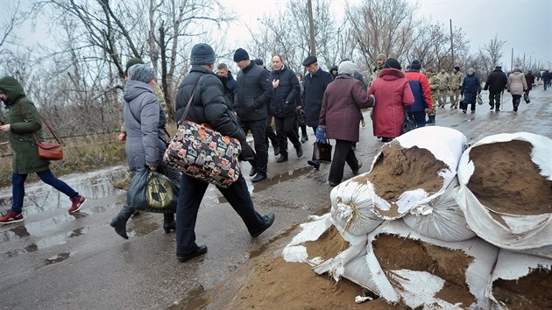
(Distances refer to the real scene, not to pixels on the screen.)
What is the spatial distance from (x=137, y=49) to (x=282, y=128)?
29.9 ft

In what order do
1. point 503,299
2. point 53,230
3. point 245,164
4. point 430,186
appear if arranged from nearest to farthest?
point 503,299 → point 430,186 → point 53,230 → point 245,164

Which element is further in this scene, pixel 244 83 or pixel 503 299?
pixel 244 83

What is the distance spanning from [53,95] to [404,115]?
13.7 meters

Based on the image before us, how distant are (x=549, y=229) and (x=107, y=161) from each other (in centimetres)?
875

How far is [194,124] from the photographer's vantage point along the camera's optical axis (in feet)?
9.66

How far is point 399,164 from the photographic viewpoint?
217 centimetres

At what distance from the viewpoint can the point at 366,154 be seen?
706cm

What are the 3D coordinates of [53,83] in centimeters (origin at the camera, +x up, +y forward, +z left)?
(281, 1361, 878)

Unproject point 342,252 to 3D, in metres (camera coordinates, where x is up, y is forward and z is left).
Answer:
(-0.62, 2.19, -0.42)

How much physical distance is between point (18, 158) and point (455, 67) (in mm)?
14457

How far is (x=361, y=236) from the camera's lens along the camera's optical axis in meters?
2.14

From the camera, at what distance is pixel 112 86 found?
1316cm

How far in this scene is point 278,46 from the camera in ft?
75.5

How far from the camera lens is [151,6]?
13164 millimetres

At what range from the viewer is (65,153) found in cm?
838

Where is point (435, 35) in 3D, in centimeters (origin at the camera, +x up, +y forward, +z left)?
(1008, 2914, -1340)

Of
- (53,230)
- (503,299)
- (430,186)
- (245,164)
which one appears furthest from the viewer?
(245,164)

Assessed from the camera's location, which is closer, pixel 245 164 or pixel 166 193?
pixel 166 193

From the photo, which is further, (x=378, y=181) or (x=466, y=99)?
(x=466, y=99)

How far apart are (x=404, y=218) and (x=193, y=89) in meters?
2.07

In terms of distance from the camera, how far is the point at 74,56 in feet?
41.4

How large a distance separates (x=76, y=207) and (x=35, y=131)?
1256 millimetres
